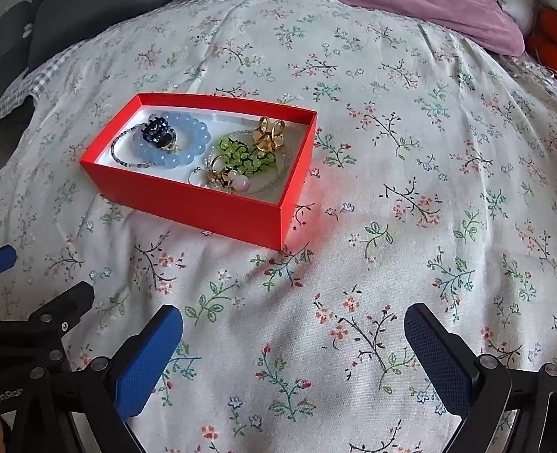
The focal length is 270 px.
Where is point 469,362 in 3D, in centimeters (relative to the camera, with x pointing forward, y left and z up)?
(5.8, -5.8, -4.2)

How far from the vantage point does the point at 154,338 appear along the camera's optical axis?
82 mm

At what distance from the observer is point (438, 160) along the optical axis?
22.0cm

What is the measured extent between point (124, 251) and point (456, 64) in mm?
463

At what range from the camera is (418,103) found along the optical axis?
0.25m

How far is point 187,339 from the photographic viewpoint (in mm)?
164

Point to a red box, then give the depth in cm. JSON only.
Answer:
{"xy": [207, 203], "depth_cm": 16.1}

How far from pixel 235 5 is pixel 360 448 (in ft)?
1.93

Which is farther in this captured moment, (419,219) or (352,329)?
(419,219)

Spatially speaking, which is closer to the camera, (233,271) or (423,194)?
(233,271)

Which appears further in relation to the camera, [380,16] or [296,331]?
[380,16]

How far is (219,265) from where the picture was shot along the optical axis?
0.604 feet

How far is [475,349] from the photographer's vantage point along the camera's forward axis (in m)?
0.14

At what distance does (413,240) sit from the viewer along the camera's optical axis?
181 mm

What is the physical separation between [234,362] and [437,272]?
15.8 centimetres

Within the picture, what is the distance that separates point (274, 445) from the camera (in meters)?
0.12

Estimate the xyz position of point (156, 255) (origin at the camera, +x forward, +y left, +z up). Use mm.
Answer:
(188, 94, -22)

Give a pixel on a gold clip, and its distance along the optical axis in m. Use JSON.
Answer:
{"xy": [270, 134], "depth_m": 0.186}

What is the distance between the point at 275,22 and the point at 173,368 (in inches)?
16.89

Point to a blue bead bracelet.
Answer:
(190, 143)
